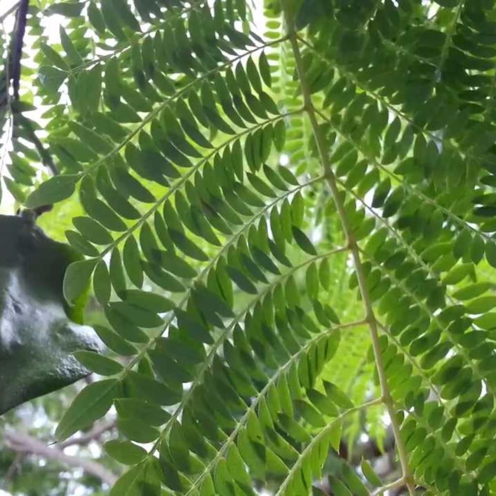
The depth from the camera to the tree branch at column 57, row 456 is 4.01m.
